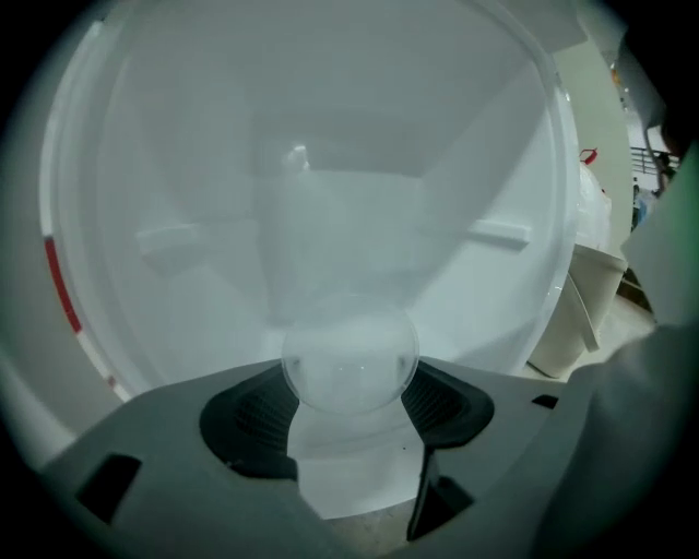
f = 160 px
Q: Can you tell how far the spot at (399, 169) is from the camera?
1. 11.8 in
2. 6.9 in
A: 2
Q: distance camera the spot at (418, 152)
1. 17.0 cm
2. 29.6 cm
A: 1
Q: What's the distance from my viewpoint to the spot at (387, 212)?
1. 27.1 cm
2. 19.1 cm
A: 2
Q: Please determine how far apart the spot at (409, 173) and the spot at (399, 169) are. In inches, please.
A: 0.6 in.
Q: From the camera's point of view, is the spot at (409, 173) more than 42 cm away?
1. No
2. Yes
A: 1
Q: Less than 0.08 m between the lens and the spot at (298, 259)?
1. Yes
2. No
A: 2
